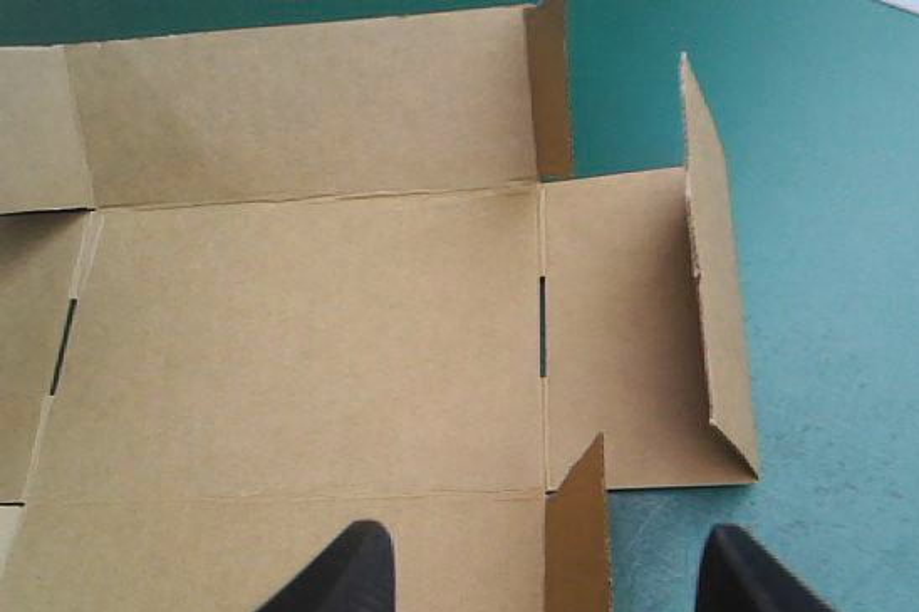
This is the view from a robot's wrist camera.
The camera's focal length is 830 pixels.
Prompt: which way to nudge the arm for the box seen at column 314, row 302, left or right
Options: right | left
Response: left

Prompt: how far ahead of the gripper tips is the box along its axis
Options: 72.8 centimeters | 34.9 centimeters
Response: 34.9 centimeters

